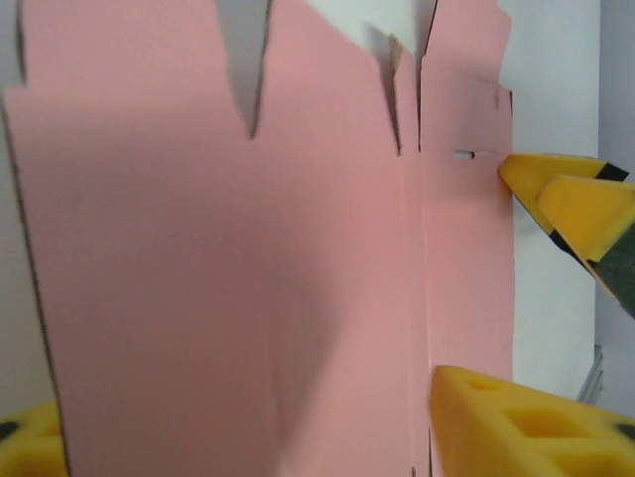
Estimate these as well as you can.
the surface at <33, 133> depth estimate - 78 millimetres
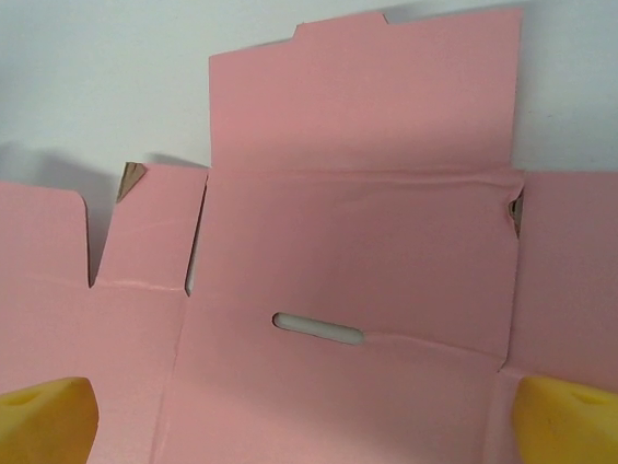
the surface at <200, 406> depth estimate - 132 millimetres
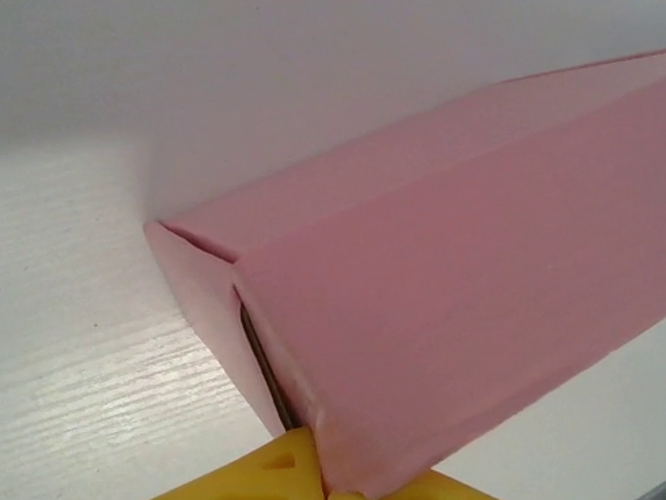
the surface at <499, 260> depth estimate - 99 millimetres
